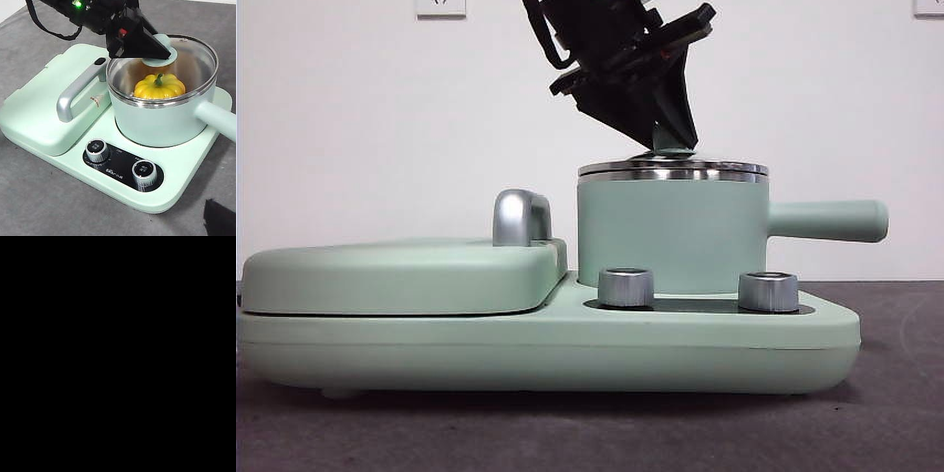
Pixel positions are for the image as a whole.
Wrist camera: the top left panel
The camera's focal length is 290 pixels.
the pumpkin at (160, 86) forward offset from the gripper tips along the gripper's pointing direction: 0.348 meters.
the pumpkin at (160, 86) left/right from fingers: Right by 0.100 meters.
